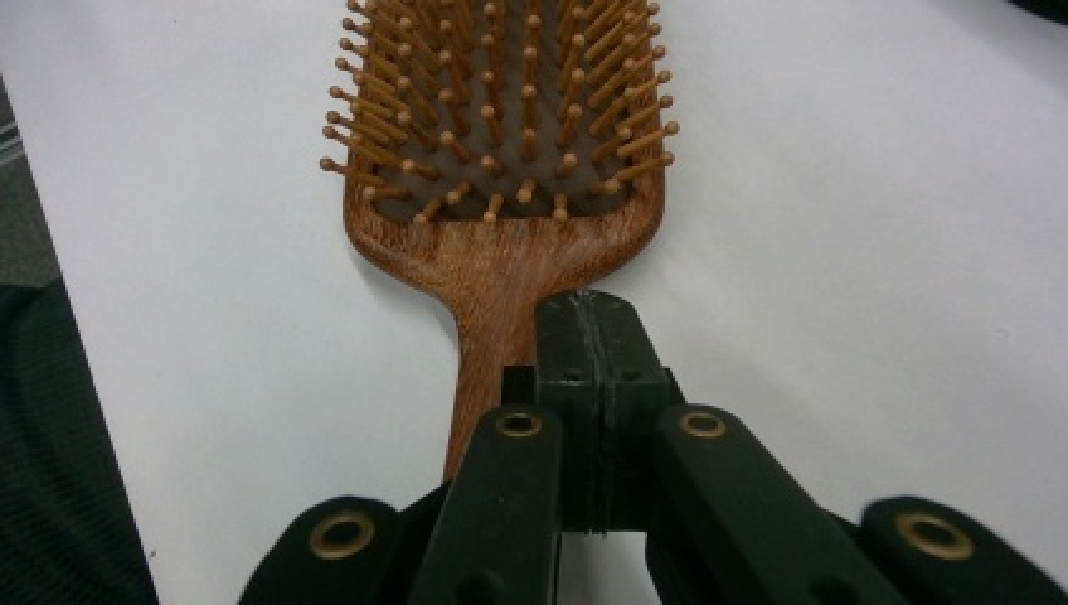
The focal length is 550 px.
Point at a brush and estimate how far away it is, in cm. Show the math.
Location: (499, 129)
Edge pixels: (351, 239), (651, 239)
Size in the image = 651 - 351 = 300 px
True size: about 7.4 cm
Depth = focal length * true size / size in the image = 550 * 7.4 / 300 = 13.6 cm
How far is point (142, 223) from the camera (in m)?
0.160
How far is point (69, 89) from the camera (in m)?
0.183
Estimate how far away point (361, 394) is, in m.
0.135
